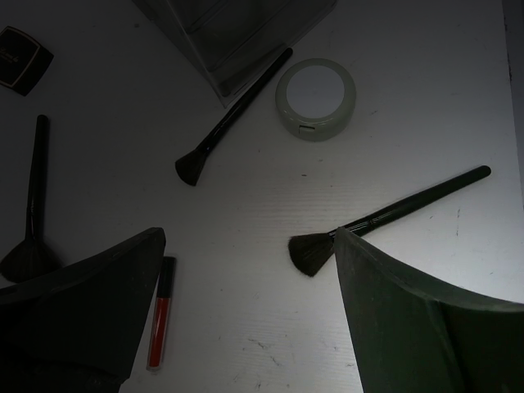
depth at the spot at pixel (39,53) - 36.7cm
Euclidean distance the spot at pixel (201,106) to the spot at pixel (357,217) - 19.6cm
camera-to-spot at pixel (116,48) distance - 37.1cm
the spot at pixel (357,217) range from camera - 29.7cm
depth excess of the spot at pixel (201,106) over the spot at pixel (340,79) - 4.9cm
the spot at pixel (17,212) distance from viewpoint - 35.4cm
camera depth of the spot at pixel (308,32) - 33.7cm
